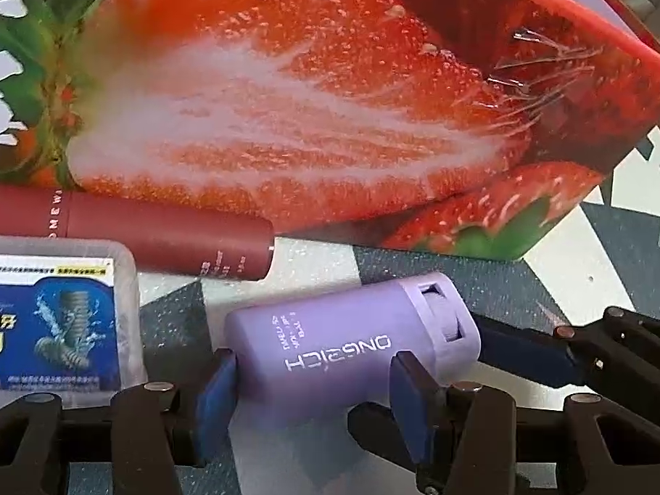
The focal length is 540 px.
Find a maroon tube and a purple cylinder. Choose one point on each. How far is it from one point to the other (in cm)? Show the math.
Maroon tube: at (127, 231), depth ≈ 16.5 cm
Purple cylinder: at (351, 353), depth ≈ 16.5 cm
Difference in the image plane ≈ 8.0 cm
Depth difference = 16.5 − 16.5 = 0.0 cm
Total distance = √(difference in the image plane² + depth difference²) = √(8.0² + 0.0²) = 8.0 cm
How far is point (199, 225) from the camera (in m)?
0.177
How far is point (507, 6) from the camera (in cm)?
13.6
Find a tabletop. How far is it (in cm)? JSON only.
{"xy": [648, 237], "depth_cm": 34.9}
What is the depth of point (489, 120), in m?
0.174
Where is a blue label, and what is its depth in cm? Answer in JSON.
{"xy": [6, 325], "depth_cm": 12.5}
